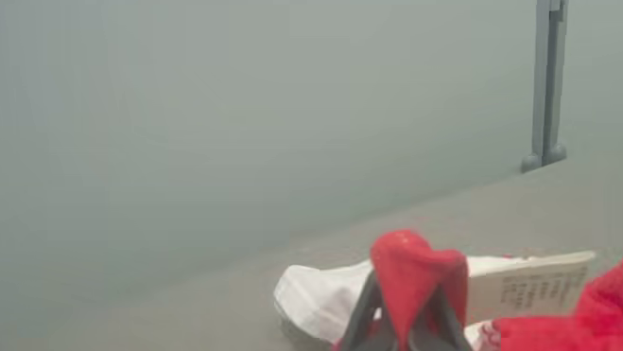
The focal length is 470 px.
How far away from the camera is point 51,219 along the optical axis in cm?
64.9

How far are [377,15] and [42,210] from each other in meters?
0.497

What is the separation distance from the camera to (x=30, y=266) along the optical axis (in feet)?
2.179

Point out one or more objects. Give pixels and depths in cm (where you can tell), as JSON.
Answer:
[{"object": "metal post", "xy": [553, 25], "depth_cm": 73.9}, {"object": "red cloth", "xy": [410, 261]}, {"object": "white care label", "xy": [534, 285]}]

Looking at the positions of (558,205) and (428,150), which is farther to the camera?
(428,150)

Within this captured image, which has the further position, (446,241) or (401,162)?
(401,162)

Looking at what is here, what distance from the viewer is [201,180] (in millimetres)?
678

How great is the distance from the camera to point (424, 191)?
2.553 feet

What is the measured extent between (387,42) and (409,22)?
0.044 metres

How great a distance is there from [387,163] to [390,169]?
0.045 feet

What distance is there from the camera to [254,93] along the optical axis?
0.654 m

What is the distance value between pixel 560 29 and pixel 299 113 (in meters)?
0.467

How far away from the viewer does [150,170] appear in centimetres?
65.7

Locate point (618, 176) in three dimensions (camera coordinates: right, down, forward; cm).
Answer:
(31.6, -0.1, 43.7)

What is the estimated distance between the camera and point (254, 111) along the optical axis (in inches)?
26.10

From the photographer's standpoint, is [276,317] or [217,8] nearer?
[276,317]

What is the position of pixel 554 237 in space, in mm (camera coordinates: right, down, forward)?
(194, 50, 347)

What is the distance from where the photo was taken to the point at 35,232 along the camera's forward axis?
0.651 meters
